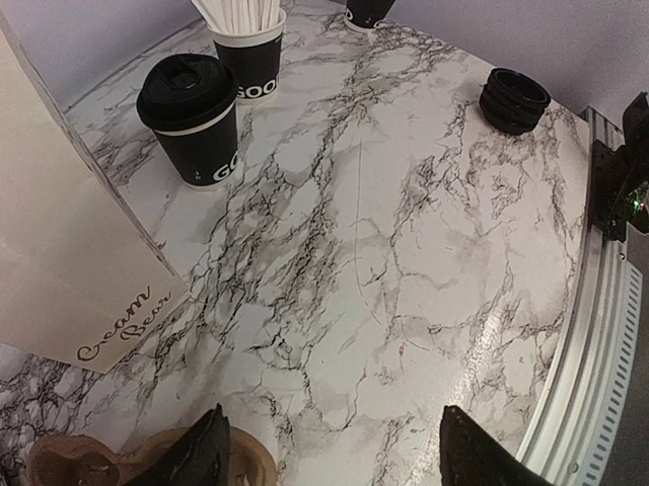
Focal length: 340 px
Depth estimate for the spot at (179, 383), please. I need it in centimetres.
25.0 cm
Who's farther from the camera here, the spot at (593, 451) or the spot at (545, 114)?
The spot at (545, 114)
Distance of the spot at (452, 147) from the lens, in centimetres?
38.7 cm
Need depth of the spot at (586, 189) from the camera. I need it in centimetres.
38.4 cm
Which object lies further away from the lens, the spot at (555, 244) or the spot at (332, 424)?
The spot at (555, 244)
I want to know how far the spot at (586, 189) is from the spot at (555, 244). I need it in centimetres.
13.6 cm
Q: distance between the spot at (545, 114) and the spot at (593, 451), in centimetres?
48.0 cm
